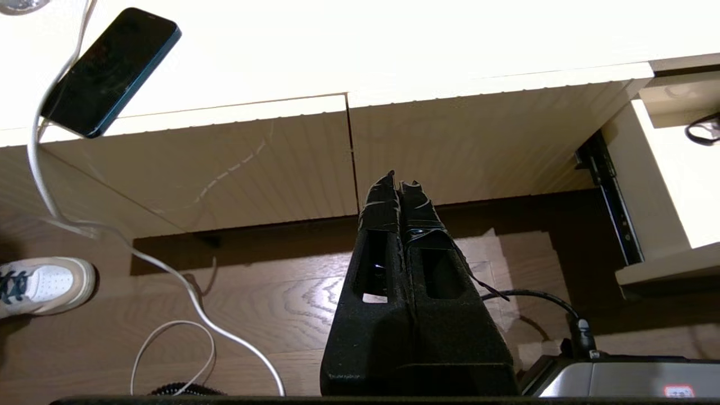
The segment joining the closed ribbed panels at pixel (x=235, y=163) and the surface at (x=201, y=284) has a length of 44.8 centimeters.
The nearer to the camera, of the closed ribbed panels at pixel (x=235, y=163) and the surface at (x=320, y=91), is the surface at (x=320, y=91).
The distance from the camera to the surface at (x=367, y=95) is 36.1 centimeters.
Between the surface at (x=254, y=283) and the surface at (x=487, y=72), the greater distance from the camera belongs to the surface at (x=254, y=283).
